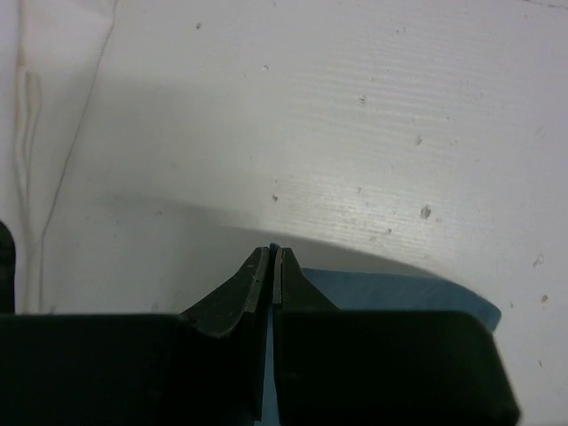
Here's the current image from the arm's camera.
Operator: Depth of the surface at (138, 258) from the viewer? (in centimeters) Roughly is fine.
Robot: 20 centimeters
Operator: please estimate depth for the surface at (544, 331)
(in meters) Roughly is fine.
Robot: 0.22 meters
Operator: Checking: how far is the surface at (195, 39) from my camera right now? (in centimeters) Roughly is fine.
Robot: 19 centimeters
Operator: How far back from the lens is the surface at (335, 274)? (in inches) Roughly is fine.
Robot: 8 inches
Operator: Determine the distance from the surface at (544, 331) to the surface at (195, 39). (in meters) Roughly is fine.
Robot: 0.29 meters
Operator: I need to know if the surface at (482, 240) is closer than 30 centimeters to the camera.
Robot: Yep
